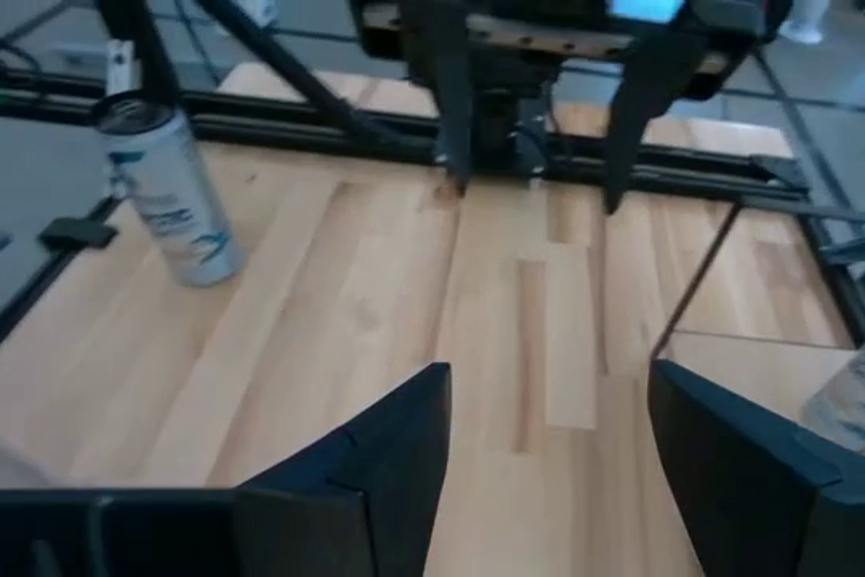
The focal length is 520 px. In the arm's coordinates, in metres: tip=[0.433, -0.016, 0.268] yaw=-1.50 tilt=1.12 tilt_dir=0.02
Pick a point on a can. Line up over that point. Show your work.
Can: pixel (160, 177)
Where the gripper would land: below the picture
Error right in the picture ≈ -0.244 m
Error up in the picture ≈ 0.250 m
Picture right, in the arm's axes = (cos(yaw), sin(yaw)) = (cos(-1.50), sin(-1.50)) = (0.071, -0.997)
Picture up, in the arm's axes = (-sin(yaw), cos(yaw)) = (0.997, 0.071)
Move = error right × picture right + error up × picture up = -0.244 × (0.071, -0.997) + 0.250 × (0.997, 0.071) = (0.232, 0.261) m
Goal = tip + move = (0.433, -0.016) + (0.232, 0.261) = (0.665, 0.245) m
Length of the move = √(0.232² + 0.261²) = 0.349 m
Lined up already (within 0.02 m)? 0.349 ≥ 0.02, so no
